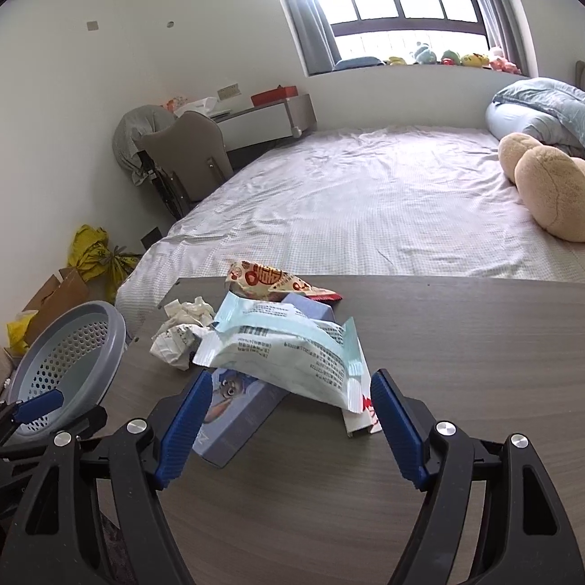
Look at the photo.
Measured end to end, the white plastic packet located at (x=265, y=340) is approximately 107 mm.
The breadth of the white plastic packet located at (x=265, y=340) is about 53 mm.
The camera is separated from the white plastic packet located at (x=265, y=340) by 163 mm.
